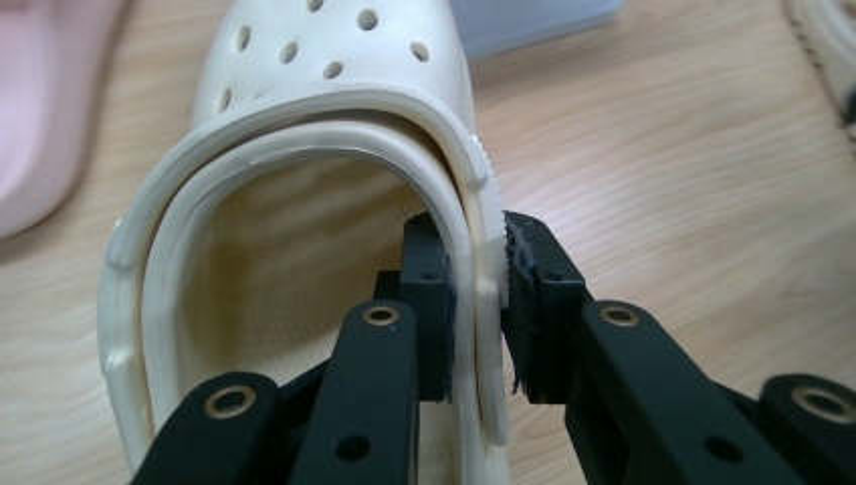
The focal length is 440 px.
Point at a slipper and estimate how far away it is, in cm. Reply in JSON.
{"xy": [328, 148], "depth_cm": 8.7}
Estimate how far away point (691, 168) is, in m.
0.286
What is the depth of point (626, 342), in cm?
6.6
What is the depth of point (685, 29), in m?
0.343
